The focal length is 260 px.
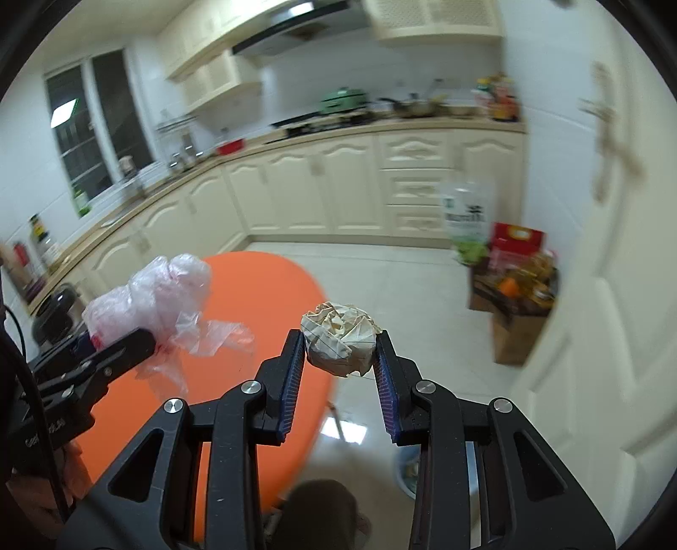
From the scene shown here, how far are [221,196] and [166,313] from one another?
6.169ft

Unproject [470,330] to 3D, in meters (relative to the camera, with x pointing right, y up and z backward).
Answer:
(0.593, -0.253, -1.028)

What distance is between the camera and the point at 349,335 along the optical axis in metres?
0.11

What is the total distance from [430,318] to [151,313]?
1159 millimetres

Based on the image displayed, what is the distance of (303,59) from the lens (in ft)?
4.66

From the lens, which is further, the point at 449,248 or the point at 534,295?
the point at 449,248

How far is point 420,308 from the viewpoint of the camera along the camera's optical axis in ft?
3.92

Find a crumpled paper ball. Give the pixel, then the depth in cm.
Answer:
(341, 342), 10.4 cm

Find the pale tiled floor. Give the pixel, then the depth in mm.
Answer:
[402, 275], 1410 mm

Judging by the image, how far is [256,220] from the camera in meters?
1.93

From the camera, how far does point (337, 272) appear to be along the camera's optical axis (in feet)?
5.08

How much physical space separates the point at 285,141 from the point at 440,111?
93.7 centimetres

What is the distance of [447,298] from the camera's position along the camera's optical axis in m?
1.20

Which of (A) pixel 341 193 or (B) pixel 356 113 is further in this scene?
(A) pixel 341 193

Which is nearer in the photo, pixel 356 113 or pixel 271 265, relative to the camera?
pixel 271 265

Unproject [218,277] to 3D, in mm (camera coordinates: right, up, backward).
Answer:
(-226, -8, -467)

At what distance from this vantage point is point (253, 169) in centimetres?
163.4

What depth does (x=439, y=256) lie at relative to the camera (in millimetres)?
1460

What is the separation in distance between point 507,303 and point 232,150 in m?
2.02
